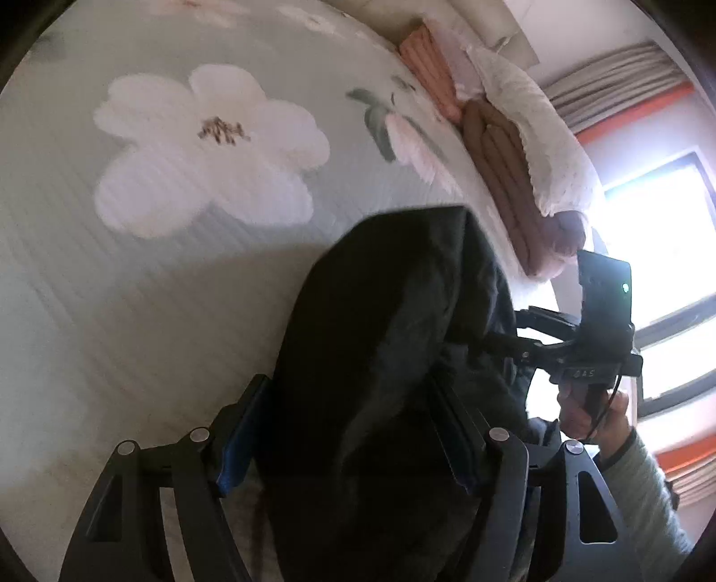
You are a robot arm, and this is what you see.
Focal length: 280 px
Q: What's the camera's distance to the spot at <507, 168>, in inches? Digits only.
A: 23.6
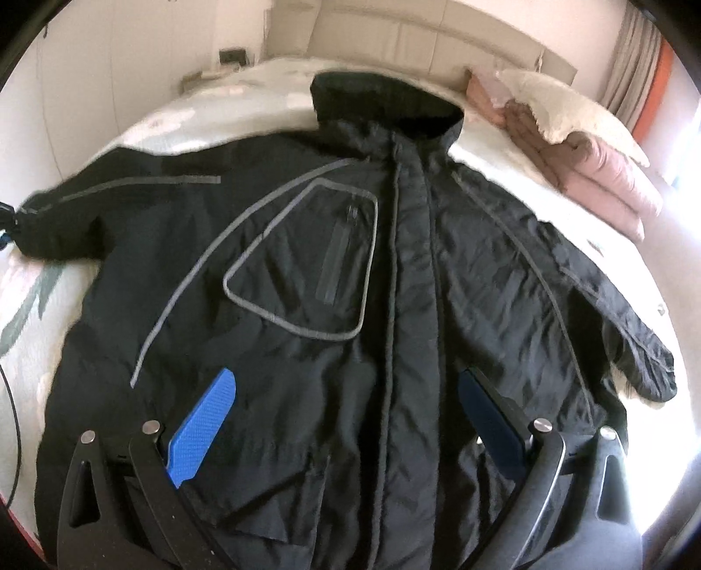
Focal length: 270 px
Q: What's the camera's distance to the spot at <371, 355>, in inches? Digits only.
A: 7.5
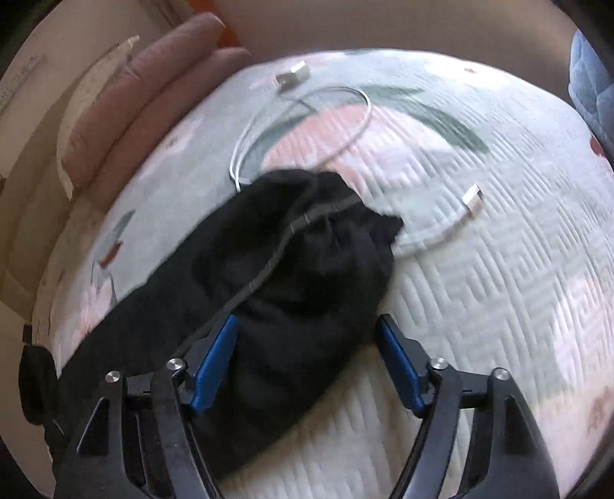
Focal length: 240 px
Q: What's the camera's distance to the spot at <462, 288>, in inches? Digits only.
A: 4.0
